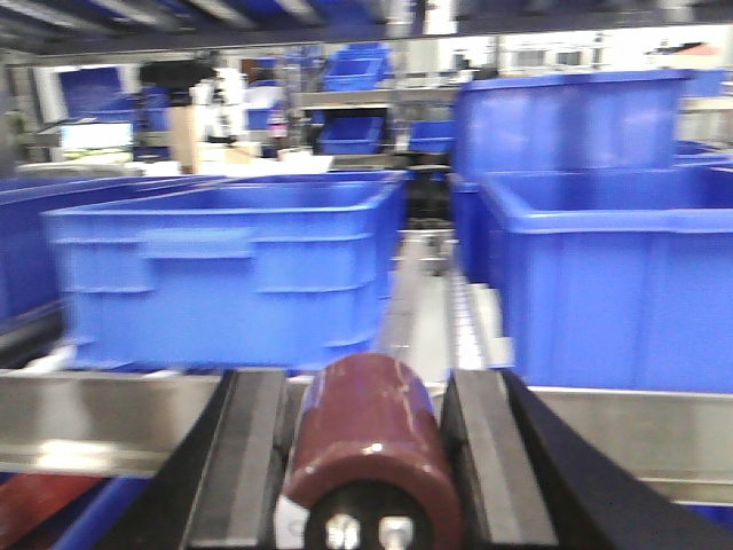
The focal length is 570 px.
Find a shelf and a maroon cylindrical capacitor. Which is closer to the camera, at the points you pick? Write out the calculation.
Shelf: pixel (103, 419), depth ≈ 53.7 cm
Maroon cylindrical capacitor: pixel (368, 454), depth ≈ 9.0 cm
Comparison: 9.0 < 53.7
Closer: maroon cylindrical capacitor
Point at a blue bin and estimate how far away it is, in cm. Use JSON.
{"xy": [229, 275], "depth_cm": 53.1}
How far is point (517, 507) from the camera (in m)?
0.084
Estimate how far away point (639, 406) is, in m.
0.476
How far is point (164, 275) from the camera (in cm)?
54.5
